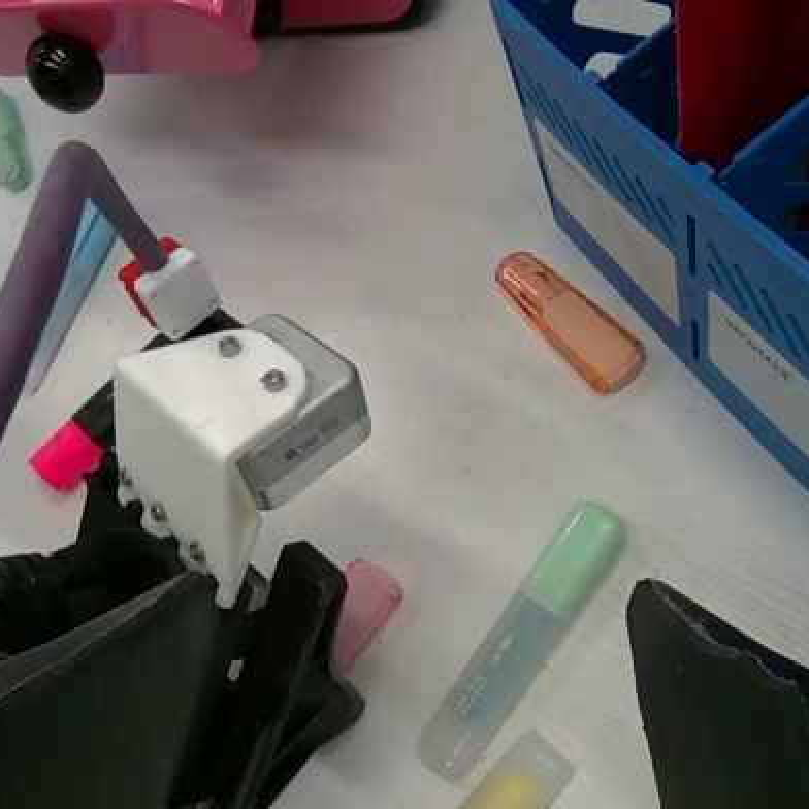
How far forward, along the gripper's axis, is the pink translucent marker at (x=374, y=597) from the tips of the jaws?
Approximately 105 millimeters.

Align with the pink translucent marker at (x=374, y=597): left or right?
Left for the pink translucent marker at (x=374, y=597).

